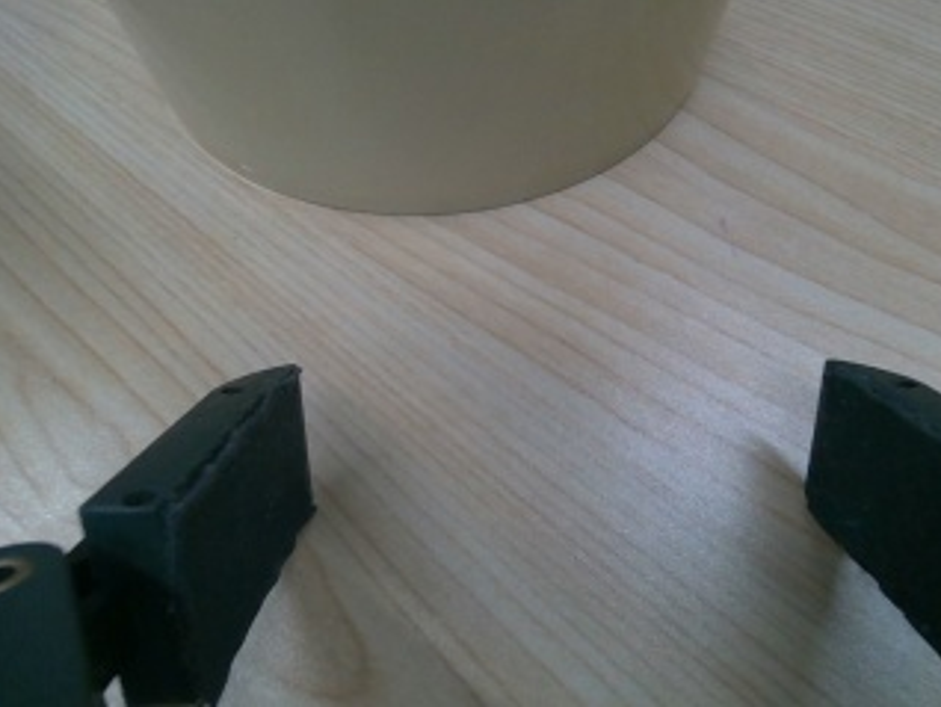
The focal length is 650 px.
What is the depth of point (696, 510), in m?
0.102
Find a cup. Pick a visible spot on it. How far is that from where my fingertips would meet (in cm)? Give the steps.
Where the fingertips would meet: at (555, 389), depth ~ 11.2 cm
Cup: at (383, 105), depth ~ 10.7 cm
Forward = object depth - fingertip depth = 10.7 - 11.2 = -0.5 cm
Right of the fingertips ~ -2.9 cm
Down from the fingertips ~ -4.8 cm
Distance = sqrt(forward**2 + right**2 + down**2) = sqrt((-0.5)**2 + (-2.9)**2 + (-4.8)**2) = 5.6 cm
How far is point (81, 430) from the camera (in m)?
0.108
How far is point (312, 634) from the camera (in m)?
0.093
